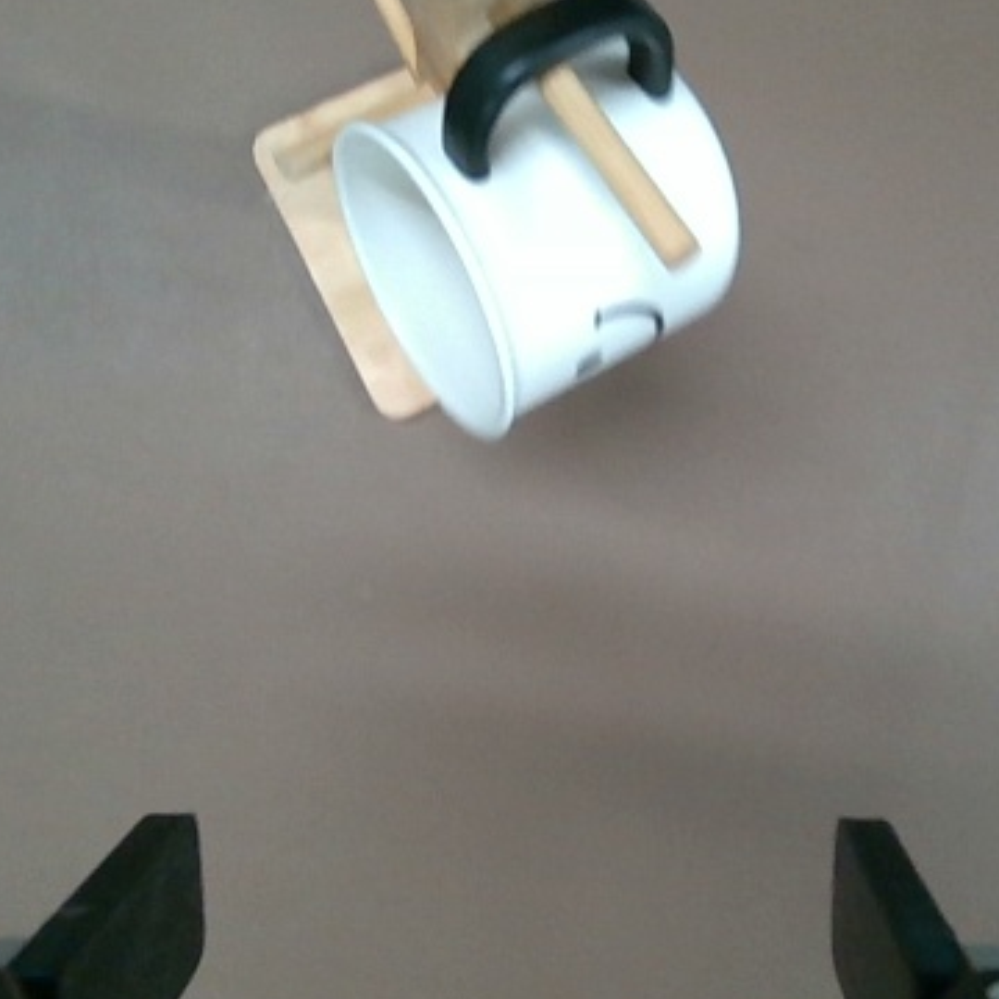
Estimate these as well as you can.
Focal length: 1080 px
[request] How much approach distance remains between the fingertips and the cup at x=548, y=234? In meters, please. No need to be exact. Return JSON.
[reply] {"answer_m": 0.13}
